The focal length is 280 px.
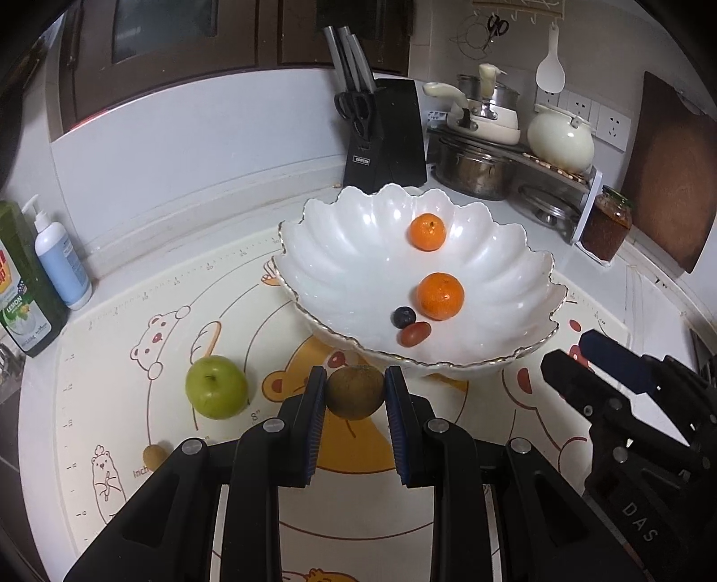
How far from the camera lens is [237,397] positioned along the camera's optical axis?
171mm

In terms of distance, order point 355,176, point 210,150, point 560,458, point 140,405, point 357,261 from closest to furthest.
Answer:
1. point 560,458
2. point 140,405
3. point 357,261
4. point 210,150
5. point 355,176

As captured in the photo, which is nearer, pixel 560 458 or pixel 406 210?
pixel 560 458

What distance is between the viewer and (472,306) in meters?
0.277

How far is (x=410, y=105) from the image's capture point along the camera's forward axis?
0.390m

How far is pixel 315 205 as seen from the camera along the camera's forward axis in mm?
304

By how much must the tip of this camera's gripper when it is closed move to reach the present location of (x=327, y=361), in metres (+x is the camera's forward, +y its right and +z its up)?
(0.102, -0.023, -0.014)

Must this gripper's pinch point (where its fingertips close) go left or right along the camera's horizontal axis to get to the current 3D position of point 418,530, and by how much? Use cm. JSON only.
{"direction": "right", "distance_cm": 4.2}

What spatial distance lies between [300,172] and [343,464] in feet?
1.575

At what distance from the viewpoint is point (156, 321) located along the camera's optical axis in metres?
0.253

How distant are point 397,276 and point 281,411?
9.54 inches

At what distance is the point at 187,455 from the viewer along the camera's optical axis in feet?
0.198

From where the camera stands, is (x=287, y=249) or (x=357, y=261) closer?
(x=287, y=249)

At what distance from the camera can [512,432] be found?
0.181 metres

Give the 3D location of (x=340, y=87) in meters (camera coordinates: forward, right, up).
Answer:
(0.372, -0.025, 0.380)

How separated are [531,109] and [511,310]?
0.602m

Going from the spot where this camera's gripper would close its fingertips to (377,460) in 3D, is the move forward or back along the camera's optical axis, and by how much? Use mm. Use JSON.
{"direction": "forward", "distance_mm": 40}

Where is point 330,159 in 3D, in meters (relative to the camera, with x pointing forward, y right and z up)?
(0.500, -0.049, 0.293)

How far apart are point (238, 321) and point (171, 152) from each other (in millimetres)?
301

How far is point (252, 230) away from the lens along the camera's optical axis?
0.390 m

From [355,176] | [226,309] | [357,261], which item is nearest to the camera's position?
[226,309]

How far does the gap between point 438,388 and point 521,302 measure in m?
0.134

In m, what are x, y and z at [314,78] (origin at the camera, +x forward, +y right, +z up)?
(0.366, -0.072, 0.405)

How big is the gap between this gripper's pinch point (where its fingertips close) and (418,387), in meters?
0.105

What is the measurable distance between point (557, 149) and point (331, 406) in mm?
598

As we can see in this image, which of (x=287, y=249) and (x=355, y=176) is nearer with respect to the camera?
(x=287, y=249)

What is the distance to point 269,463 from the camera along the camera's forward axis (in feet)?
0.205
